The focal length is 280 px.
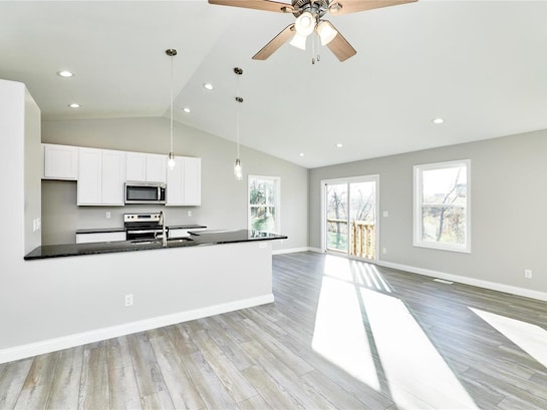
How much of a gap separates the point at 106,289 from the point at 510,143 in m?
5.72

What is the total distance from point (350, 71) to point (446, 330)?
120 inches

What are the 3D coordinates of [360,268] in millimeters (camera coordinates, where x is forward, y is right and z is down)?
(5758, 1783, 1289)

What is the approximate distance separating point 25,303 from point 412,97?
4.67m

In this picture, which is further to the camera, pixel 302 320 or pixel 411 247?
pixel 411 247

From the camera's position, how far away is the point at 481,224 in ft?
15.0

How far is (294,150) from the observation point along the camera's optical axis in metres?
6.57

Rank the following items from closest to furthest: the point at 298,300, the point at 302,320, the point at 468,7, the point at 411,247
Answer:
the point at 468,7 < the point at 302,320 < the point at 298,300 < the point at 411,247

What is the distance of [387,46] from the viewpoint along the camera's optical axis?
2823mm

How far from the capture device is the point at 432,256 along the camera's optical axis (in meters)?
5.23

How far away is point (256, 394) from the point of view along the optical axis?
1.98 meters

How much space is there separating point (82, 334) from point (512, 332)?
4295 millimetres

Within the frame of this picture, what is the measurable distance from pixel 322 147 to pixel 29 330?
210 inches

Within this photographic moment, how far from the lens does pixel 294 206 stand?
7737mm

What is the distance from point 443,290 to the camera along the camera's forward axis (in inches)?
171

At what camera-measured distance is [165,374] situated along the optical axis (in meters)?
2.21

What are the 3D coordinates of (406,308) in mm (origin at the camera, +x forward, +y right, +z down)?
(3570, 1690, 1307)

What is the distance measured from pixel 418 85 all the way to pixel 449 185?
2.49 meters

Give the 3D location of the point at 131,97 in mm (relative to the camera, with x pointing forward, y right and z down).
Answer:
(4368, -2183, -1658)

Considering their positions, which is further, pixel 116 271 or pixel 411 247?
pixel 411 247

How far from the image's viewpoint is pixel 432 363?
2.36m

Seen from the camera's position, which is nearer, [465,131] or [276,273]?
[465,131]

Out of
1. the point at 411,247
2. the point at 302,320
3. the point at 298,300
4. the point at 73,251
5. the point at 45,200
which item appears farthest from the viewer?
the point at 411,247
